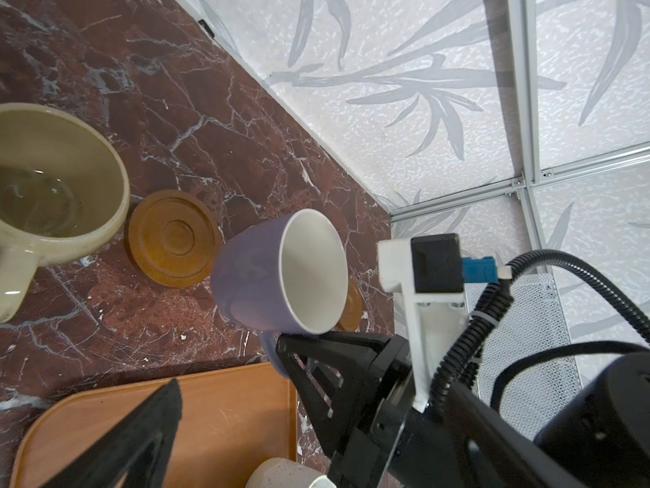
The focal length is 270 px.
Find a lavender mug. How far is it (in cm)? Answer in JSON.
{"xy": [278, 278], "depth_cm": 17.8}
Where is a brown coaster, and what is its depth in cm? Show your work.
Location: (173, 227)
Edges: (156, 281), (189, 194)
Apparent span = sqrt((189 - 156)**2 + (281 - 194)**2) = 93 px
Real span ~ 10.7 cm
Depth = focal length * real span / apparent span = 270 * 10.7 / 93 = 31.1 cm
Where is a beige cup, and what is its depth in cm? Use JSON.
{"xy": [27, 181], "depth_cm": 23.3}
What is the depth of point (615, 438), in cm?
8.7
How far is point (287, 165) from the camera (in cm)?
52.2
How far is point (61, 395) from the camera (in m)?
0.23
